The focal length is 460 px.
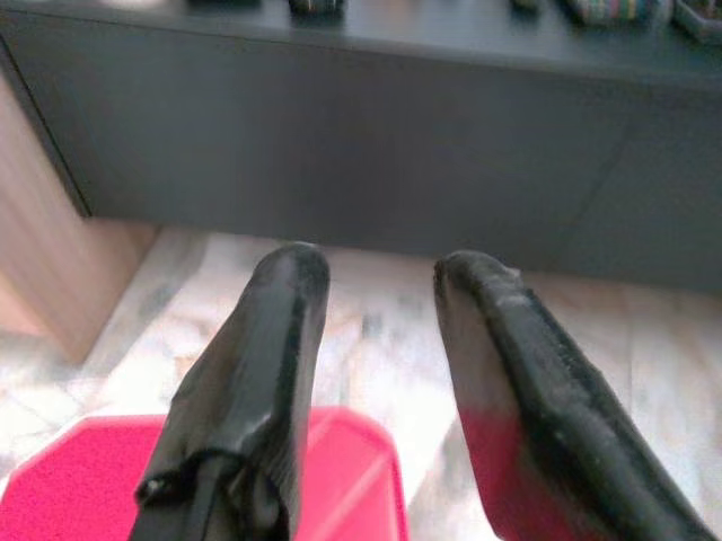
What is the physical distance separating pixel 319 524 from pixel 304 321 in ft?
0.90

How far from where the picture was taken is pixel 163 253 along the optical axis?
3.310ft

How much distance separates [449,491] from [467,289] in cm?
74.7

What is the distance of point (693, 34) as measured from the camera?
1.919ft

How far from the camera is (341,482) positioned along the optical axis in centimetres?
30.9

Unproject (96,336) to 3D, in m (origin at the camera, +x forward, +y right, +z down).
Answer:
(0.847, -0.487, 0.134)

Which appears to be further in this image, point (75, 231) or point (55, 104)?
point (75, 231)

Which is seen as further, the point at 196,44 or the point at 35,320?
the point at 35,320

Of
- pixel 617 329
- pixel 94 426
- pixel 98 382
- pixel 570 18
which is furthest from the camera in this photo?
pixel 617 329

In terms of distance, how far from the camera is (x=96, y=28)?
0.53 m

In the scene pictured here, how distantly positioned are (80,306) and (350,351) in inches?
18.89

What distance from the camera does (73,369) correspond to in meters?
0.82

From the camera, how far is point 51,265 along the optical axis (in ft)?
2.32

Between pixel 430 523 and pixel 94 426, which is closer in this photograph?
pixel 94 426

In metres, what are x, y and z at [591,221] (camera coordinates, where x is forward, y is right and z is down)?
(0.666, 0.338, -0.062)

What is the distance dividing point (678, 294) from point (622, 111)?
0.69 metres

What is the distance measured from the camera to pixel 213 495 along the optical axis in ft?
0.18

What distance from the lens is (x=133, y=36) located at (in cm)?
52.8

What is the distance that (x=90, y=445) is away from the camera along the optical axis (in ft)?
1.05

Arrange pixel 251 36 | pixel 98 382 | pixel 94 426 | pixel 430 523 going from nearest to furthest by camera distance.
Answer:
pixel 94 426, pixel 251 36, pixel 430 523, pixel 98 382

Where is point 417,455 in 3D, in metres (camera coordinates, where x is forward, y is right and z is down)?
(0.756, 0.096, 0.317)

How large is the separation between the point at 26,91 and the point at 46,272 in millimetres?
263

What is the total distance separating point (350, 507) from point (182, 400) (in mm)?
275
